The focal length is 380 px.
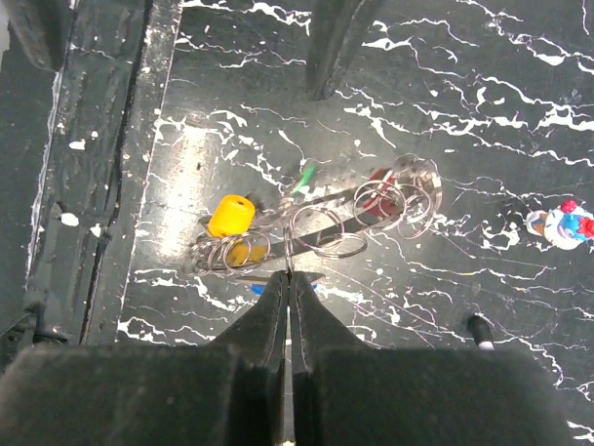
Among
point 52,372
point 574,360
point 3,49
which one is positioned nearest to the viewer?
point 52,372

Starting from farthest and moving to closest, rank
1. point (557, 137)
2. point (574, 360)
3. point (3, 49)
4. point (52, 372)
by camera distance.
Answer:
point (574, 360), point (557, 137), point (3, 49), point (52, 372)

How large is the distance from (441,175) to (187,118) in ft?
0.862

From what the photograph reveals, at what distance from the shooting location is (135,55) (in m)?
0.371

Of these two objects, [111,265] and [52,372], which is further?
[111,265]

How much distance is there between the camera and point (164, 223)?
0.391m

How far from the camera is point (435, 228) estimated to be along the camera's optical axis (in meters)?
0.404

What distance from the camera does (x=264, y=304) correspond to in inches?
4.12

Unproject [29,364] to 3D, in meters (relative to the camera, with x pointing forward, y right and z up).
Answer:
(0.032, -0.023, -0.012)

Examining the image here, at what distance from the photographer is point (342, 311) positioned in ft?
1.354

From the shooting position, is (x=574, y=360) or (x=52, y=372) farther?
(x=574, y=360)

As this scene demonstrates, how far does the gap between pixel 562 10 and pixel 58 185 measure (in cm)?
53.1

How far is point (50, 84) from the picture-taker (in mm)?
366

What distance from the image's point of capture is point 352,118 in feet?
1.259

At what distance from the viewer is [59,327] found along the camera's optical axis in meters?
0.407

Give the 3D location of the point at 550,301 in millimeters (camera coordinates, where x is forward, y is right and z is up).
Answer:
(422, 282, -87)

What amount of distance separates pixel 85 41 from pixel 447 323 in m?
0.470

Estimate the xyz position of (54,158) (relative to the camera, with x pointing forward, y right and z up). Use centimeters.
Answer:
(37.9, -24.3, 6.5)

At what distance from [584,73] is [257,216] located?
0.361 m

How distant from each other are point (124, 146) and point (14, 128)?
0.105m

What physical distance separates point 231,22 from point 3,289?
0.359 metres

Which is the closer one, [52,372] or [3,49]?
[52,372]

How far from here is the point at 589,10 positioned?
0.377 meters
